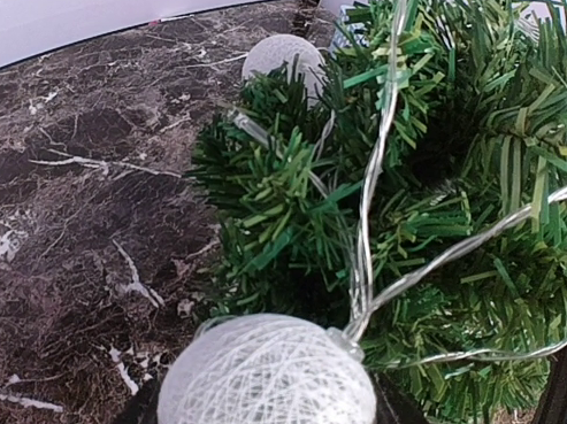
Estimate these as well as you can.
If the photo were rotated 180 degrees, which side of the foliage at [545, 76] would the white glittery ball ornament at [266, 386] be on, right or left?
right
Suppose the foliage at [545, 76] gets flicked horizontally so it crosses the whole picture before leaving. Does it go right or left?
left
